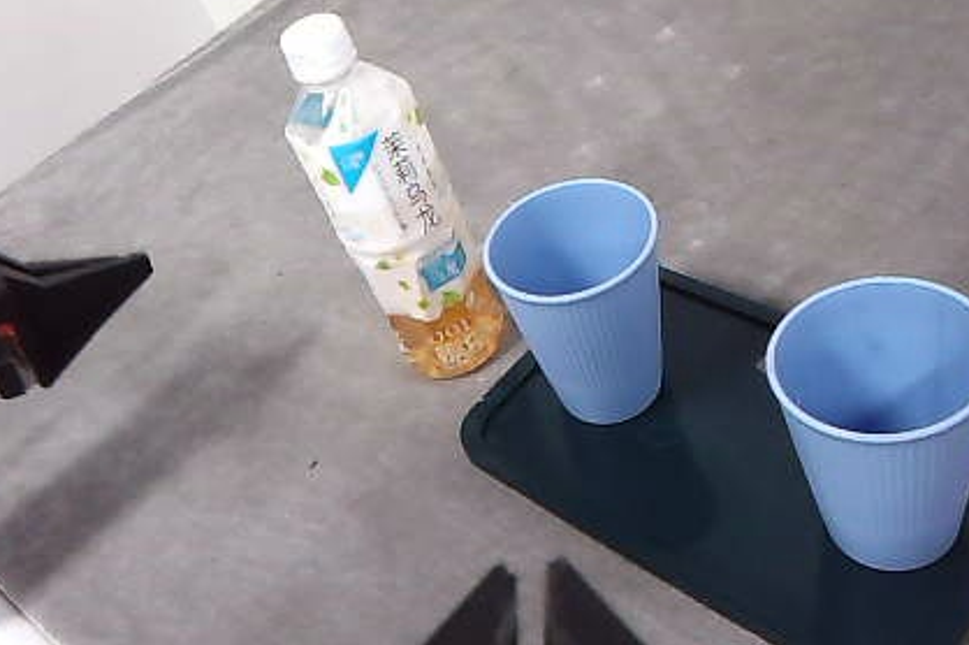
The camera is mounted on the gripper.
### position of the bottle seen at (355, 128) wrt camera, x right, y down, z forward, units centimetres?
(-8.0, -10.2, 49.0)

